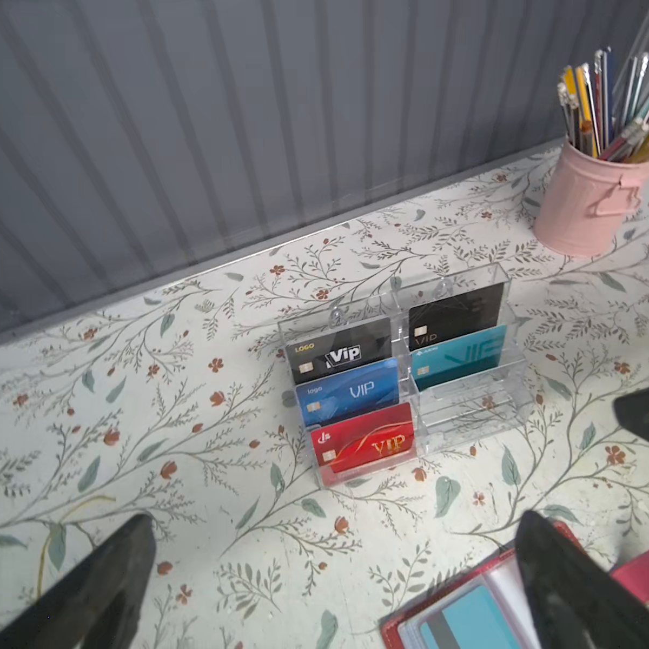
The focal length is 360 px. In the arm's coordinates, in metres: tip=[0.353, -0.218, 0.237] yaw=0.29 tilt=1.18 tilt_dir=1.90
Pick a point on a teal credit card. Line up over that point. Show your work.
Teal credit card: pixel (445, 361)
Going straight down, the gripper lands at: (358, 615)
Error right in the picture ≈ 0.086 m
Error up in the picture ≈ 0.160 m
Picture right, in the arm's axes = (cos(yaw), sin(yaw)) = (cos(0.29), sin(0.29)) = (0.958, 0.286)
Picture up, in the arm's axes = (-sin(yaw), cos(yaw)) = (-0.286, 0.958)
Move = error right · picture right + error up · picture up = 0.086 · (0.958, 0.286) + 0.160 · (-0.286, 0.958) = (0.037, 0.178) m
Target = tip + move = (0.353, -0.218) + (0.037, 0.178) = (0.390, -0.040) m
Length of the move = √(0.037² + 0.178²) = 0.182 m
Already lined up (within 0.02 m)? 0.182 ≥ 0.02, so no
